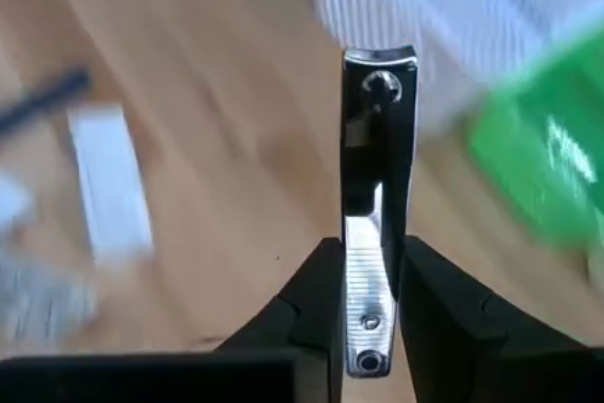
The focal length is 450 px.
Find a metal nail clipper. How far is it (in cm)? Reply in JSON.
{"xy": [376, 71], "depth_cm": 8.3}
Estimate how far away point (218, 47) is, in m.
0.29
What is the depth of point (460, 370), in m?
0.06
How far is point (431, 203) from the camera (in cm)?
29.5
